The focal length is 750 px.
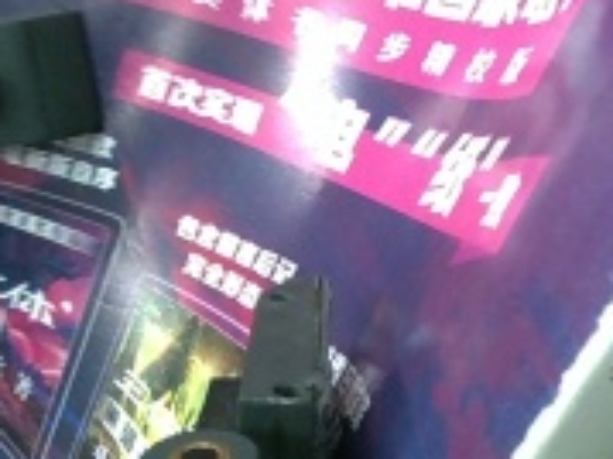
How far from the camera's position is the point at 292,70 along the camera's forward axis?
0.135m

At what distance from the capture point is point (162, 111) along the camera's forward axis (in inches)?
5.77

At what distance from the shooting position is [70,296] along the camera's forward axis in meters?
0.159

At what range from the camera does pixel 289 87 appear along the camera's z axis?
0.136 meters

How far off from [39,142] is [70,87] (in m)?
0.012

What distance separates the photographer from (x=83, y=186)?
155 mm

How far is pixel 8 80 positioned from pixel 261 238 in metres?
0.056

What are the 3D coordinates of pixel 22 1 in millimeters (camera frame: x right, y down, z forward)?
(-57, -45, 155)

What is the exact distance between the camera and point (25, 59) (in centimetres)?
14.2

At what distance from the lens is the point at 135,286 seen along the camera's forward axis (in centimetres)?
15.2

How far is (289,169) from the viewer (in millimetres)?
136

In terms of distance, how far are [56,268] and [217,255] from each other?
0.040 metres

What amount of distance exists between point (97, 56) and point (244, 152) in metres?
0.037

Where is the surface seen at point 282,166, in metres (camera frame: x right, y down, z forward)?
(-0.004, -0.011, 0.137)

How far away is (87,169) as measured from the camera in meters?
0.155

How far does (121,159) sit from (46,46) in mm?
25

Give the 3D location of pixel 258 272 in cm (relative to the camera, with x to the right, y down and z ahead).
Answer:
(-0.9, 0.8, 14.0)
